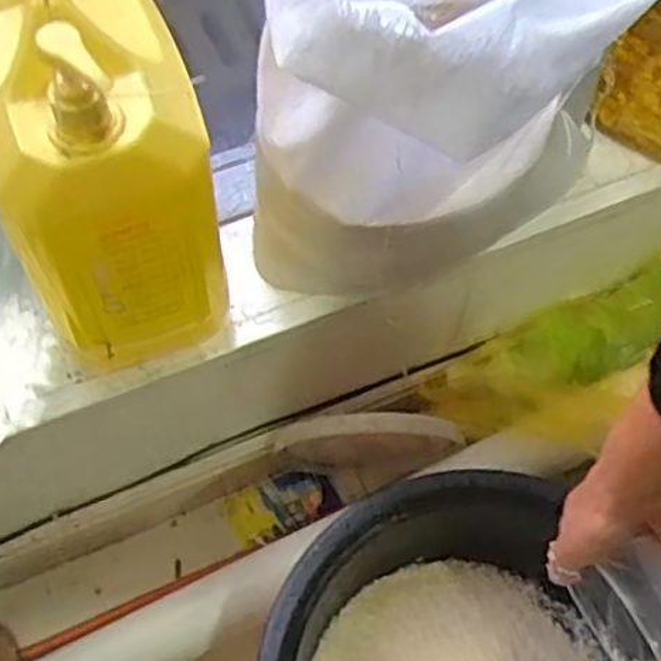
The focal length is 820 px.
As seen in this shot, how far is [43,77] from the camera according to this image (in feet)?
1.807

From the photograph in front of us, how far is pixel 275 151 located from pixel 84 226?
0.169 metres

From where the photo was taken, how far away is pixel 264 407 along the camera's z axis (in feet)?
3.295

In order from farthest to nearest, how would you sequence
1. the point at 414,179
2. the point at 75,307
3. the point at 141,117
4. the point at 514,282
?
the point at 514,282
the point at 75,307
the point at 414,179
the point at 141,117

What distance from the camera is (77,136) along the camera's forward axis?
53.9 centimetres

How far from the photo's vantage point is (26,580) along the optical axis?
1051 millimetres

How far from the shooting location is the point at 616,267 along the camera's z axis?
112.4 centimetres

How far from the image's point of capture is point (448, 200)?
2.241 ft

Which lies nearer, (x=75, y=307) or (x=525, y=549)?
(x=75, y=307)

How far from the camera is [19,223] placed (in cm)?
58.1

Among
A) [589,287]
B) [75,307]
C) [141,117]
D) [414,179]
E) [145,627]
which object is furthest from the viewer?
[589,287]

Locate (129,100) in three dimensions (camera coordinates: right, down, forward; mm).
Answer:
(-141, -162, 572)

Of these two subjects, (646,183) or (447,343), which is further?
(447,343)

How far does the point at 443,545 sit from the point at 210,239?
1.195 feet

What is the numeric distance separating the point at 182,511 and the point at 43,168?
0.663 metres

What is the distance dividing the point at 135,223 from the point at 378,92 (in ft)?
0.681

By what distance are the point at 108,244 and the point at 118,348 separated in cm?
16.3

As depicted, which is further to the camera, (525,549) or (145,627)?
(145,627)

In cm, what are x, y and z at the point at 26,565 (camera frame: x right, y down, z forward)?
(-38.6, 29.8, 103.3)

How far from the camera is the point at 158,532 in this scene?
1.098 metres

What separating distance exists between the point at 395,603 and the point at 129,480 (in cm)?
37.5

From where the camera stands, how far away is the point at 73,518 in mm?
1003

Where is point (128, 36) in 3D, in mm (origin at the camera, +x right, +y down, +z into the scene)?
(-165, -241, 665)
